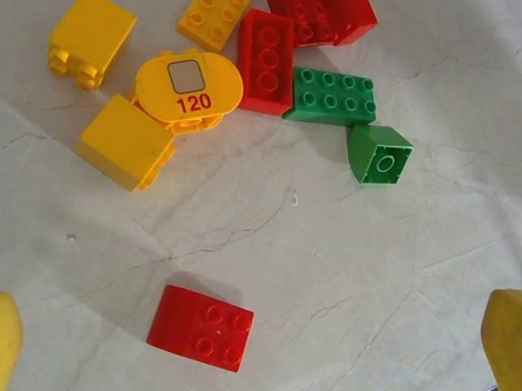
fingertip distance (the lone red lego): 16.2 cm.
